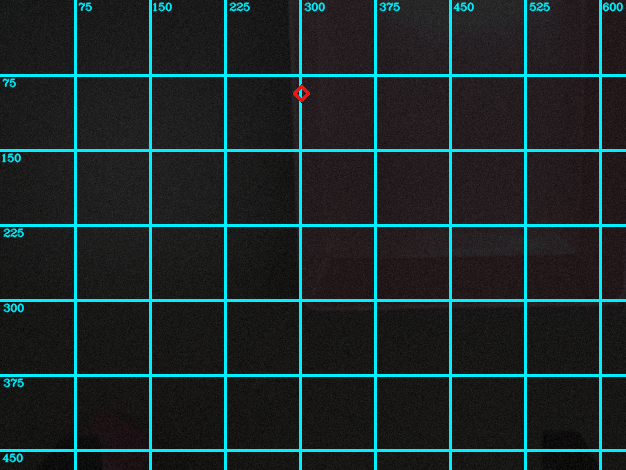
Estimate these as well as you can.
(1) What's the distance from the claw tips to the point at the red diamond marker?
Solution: 40.2 cm
